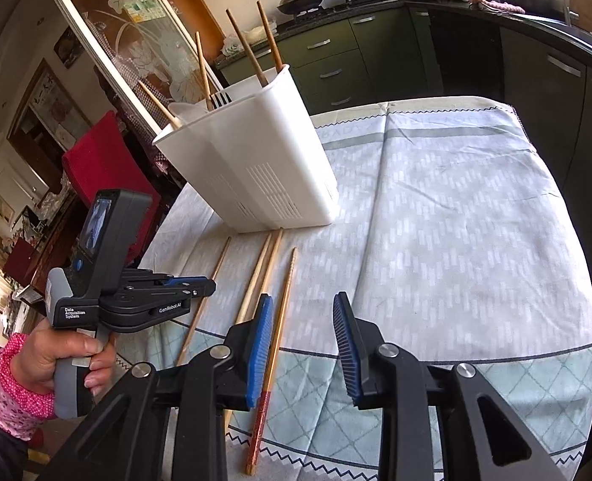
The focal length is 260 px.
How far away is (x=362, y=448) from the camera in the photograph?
0.137 metres

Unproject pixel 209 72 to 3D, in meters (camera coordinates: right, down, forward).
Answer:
(-0.536, -1.028, 1.303)

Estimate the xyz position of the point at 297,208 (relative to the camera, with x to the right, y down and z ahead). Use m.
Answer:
(0.002, -0.032, 0.257)

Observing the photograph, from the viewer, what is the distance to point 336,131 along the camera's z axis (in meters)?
0.380

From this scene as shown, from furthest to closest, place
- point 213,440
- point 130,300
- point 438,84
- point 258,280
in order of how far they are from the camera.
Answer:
point 438,84 > point 258,280 > point 130,300 > point 213,440

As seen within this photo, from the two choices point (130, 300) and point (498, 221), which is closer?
point (130, 300)

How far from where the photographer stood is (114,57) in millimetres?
603

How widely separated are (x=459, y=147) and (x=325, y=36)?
57.60 inches

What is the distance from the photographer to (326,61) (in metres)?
1.348

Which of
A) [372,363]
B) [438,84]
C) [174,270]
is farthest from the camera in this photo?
[438,84]

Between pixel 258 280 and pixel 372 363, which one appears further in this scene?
pixel 258 280

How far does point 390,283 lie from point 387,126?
0.241 meters

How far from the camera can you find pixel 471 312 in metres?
0.162

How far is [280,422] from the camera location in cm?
17.2

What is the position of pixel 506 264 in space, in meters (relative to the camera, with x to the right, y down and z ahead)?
(0.175, 0.021, 0.166)

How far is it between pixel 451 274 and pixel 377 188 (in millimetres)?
128

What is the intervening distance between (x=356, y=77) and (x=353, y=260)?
5.390ft

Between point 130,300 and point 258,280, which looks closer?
point 130,300

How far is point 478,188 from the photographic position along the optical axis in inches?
8.56

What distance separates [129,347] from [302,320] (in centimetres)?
26.3

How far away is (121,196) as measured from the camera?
0.499 ft

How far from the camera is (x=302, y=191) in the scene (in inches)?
9.26

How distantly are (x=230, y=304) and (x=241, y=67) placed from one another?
1.616 m
